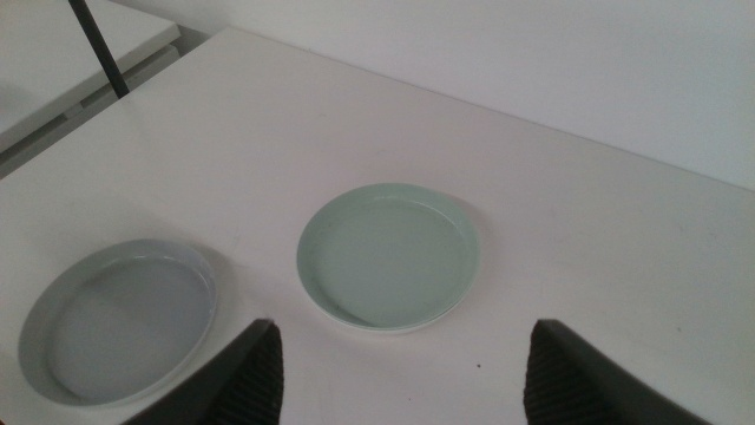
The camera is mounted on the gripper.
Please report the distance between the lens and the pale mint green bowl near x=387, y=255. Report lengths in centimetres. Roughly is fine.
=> 55 cm
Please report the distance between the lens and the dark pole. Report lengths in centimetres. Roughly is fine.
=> 75 cm
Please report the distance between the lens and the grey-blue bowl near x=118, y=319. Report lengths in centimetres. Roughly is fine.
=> 53 cm
